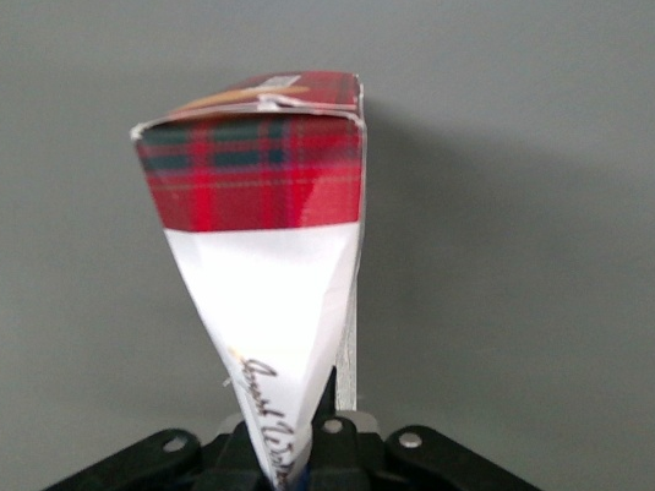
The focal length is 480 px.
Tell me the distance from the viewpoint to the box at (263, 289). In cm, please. About 8 cm
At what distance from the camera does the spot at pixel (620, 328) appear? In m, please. About 0.25 m
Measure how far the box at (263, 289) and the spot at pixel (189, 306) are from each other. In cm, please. About 22 cm
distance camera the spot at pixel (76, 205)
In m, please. About 0.26 m
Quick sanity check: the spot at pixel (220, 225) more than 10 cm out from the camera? No
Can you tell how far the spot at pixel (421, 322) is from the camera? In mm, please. About 269 mm
